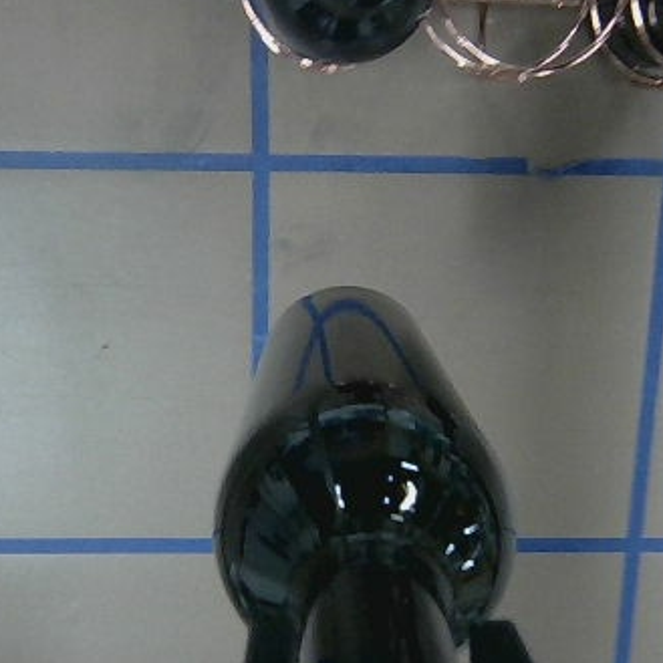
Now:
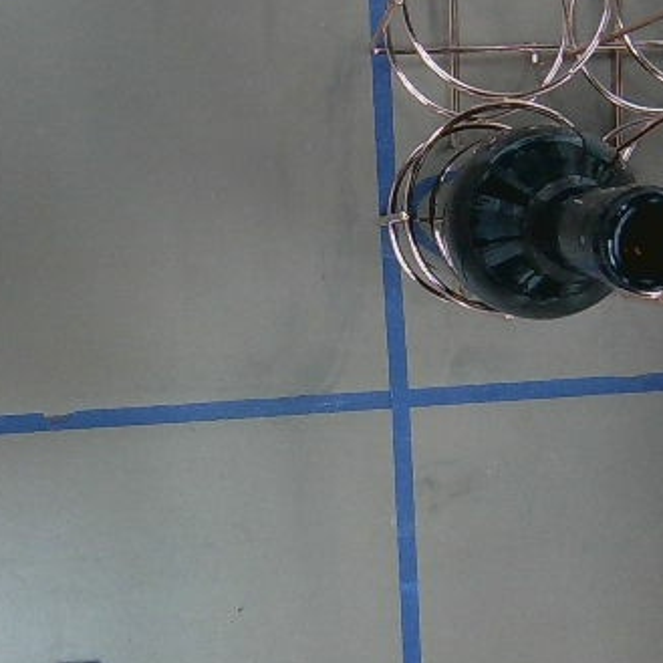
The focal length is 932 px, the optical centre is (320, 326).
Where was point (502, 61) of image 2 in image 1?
out of view
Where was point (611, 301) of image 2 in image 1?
[464, 83]
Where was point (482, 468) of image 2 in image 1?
[334, 234]
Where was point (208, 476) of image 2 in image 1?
[77, 222]
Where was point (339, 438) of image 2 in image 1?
[202, 195]
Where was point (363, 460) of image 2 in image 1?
[224, 218]
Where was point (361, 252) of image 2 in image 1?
[231, 15]
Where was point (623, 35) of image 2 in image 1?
out of view
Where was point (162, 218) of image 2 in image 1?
out of view
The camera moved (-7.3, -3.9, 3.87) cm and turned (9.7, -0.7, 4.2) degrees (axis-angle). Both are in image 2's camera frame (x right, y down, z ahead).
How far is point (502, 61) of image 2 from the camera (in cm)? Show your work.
Same point in image 1: out of view, so can't triangulate
Depth: about 48.8 cm
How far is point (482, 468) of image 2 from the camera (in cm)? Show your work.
Same point in image 1: (334, 234)
Lens distortion: small
Corrected for the turn = (334, 234) rotated by (-9.7, 0.7, -4.2) degrees = (344, 391)
Disparity in x = 344 - 482 = -138 px
Pixels from centre = 344 - 320 = 24 px
Depth = (focal length * move right - pixels from centre * move ahead) / disparity = (932 * (-7.3) - 24 * 3.87) / (-138) = (-6803.6 - 92.88) / (-138) = -6896.48 / (-138) = 50.0 cm
